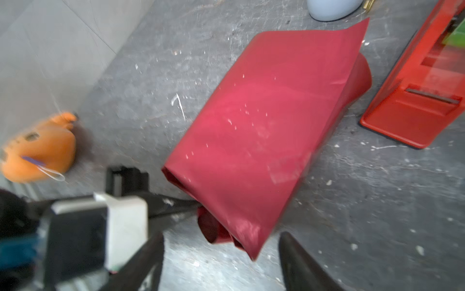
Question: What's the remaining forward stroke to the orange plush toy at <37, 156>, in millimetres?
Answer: 219 mm.

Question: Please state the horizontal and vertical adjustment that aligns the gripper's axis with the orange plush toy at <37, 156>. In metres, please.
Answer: 0.36 m to the left and 0.07 m down.

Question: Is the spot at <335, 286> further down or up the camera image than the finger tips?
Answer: Down.

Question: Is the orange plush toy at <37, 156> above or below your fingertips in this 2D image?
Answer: Above.

